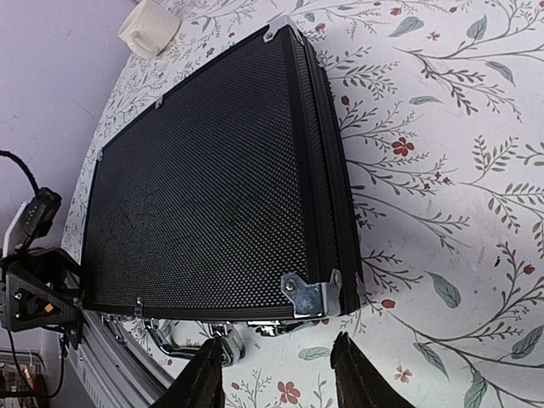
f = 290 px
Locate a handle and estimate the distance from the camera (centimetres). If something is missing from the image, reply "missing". (x=166, y=342), 24.7 cm
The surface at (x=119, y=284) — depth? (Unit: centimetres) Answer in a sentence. The distance between the lens and the surface at (x=119, y=284) is 21.5 cm.
